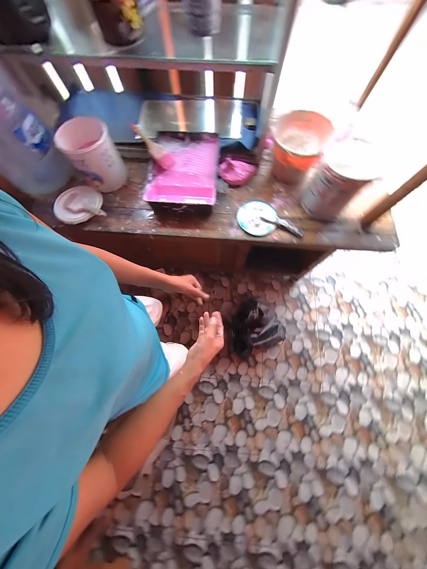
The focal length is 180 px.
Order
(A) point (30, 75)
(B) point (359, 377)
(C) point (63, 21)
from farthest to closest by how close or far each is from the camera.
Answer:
1. (B) point (359, 377)
2. (A) point (30, 75)
3. (C) point (63, 21)

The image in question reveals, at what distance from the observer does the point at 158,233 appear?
0.754 meters

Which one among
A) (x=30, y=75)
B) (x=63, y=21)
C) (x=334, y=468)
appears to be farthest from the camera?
(x=334, y=468)

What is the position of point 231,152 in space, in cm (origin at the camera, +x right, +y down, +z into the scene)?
(8.1, -58.7, 80.2)

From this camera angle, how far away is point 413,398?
1197 millimetres

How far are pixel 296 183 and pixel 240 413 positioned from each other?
1.372 m

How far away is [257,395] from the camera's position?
1.240m

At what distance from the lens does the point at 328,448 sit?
1134mm

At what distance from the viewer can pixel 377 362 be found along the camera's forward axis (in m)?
1.245

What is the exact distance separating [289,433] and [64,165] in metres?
1.897

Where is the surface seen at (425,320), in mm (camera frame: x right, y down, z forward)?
(1574, 268, 1337)

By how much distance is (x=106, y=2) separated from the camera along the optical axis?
514 millimetres

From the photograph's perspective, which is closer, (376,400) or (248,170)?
(248,170)

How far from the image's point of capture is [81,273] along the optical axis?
22.7 cm

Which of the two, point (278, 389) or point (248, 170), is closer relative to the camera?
point (248, 170)

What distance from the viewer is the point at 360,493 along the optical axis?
104.4cm

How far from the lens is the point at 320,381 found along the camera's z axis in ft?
4.067

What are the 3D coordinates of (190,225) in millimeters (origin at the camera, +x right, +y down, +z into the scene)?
(-95, -246, 756)

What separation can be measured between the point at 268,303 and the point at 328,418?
2.694 ft

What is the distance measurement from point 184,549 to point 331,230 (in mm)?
1844

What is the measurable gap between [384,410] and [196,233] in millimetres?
1656

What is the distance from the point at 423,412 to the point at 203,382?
4.741ft
